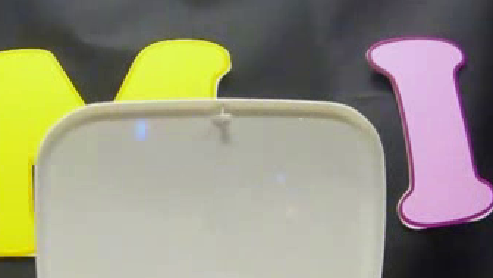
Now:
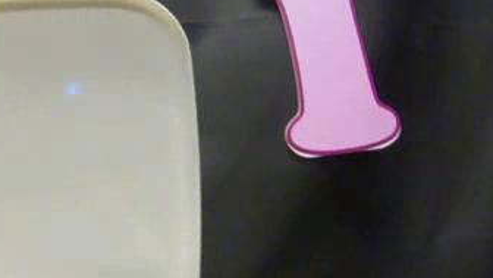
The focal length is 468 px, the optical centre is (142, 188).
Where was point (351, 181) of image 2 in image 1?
[449, 249]
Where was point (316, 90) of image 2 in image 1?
[425, 166]
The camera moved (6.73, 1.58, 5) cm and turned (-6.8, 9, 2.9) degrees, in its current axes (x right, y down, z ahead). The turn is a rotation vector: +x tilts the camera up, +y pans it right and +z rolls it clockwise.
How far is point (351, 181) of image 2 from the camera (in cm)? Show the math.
Same point in image 1: (449, 249)
Lens distortion: too large to triangulate
Estimated depth ≈ 55.7 cm
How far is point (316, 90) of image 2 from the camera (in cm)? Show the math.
Same point in image 1: (425, 166)
Lens distortion: too large to triangulate
Estimated depth ≈ 53.2 cm
